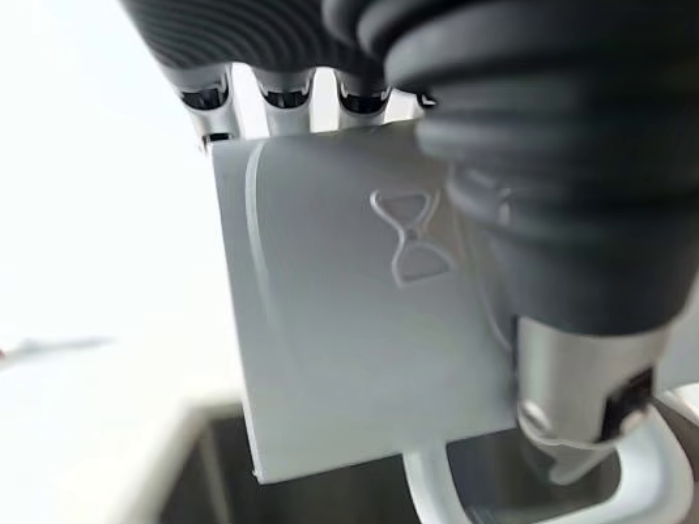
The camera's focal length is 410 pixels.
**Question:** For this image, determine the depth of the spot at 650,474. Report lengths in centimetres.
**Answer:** 12.2 cm.

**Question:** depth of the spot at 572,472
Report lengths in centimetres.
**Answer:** 9.9 cm.

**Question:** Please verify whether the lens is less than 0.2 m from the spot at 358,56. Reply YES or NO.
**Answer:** YES.

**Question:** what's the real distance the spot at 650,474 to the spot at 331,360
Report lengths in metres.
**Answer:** 0.109 m.

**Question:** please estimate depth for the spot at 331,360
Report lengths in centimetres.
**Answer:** 9.5 cm.

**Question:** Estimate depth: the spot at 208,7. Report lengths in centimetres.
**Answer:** 7.6 cm.

